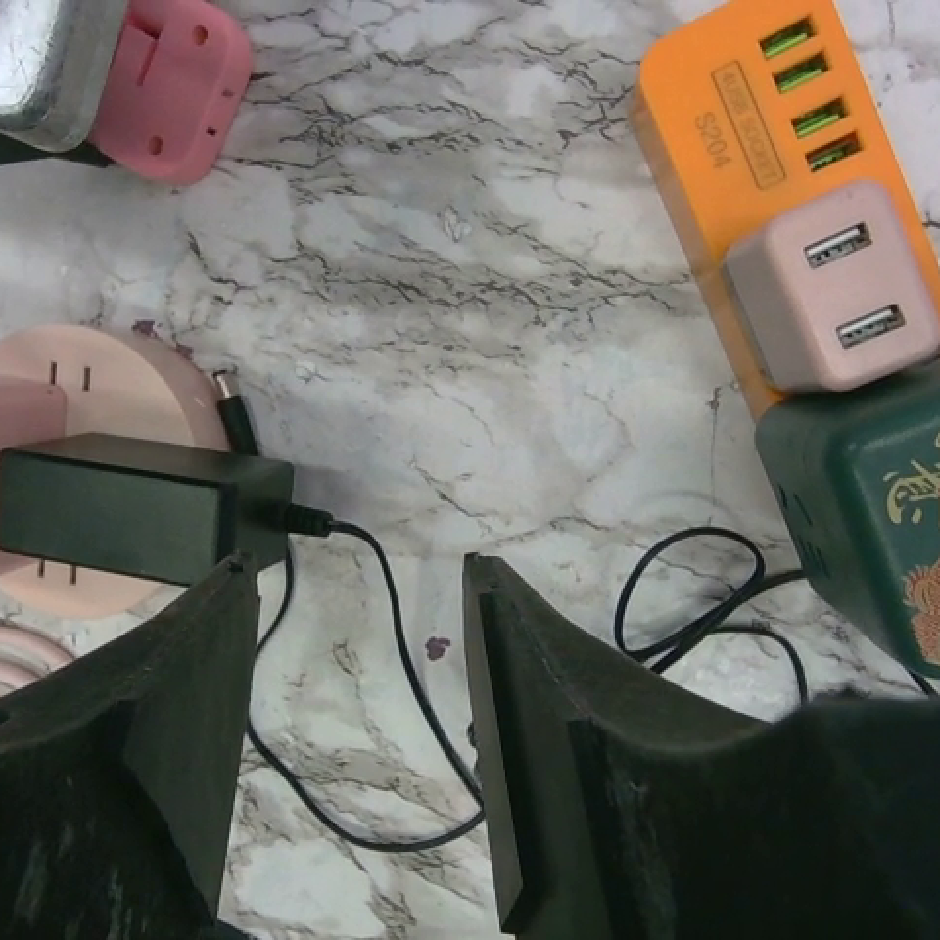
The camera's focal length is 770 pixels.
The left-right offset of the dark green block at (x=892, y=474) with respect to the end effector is 10.2 centimeters right.
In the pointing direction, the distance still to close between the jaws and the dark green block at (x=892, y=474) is 1.3 centimeters.
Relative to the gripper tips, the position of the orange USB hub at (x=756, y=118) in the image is higher.
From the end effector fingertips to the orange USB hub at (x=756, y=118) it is 15.7 centimeters.
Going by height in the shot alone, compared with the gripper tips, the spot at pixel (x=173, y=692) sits lower.
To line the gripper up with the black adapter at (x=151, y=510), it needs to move 5.8 centimeters left.
